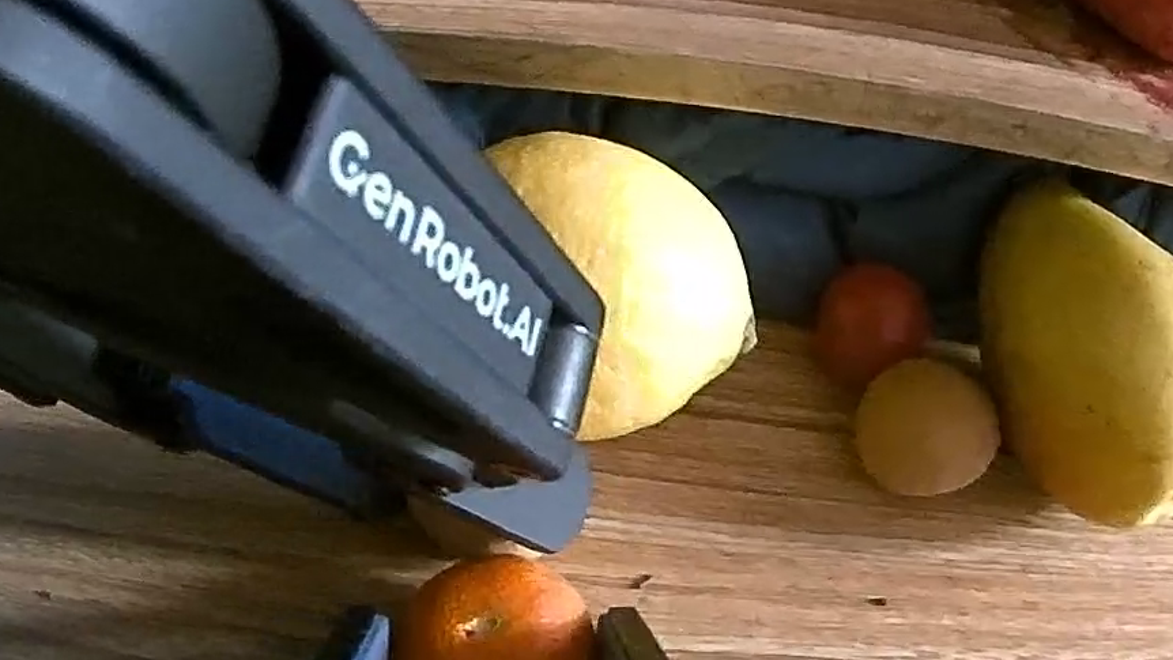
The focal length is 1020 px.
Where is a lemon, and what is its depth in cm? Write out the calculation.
Position in the image: (636, 229)
Edges: (592, 137), (680, 409)
Span in pixels = √((680 − 592)² + (409 − 137)²) = 286 px
True span ≈ 5.0 cm
Distance = focal length × true span ÷ span in pixels = 1020 × 5.0 ÷ 286 = 17.8 cm
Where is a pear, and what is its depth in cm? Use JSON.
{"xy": [1105, 344], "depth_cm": 16.1}
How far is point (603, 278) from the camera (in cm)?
16.6
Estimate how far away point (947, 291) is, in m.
0.201
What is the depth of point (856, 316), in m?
0.197
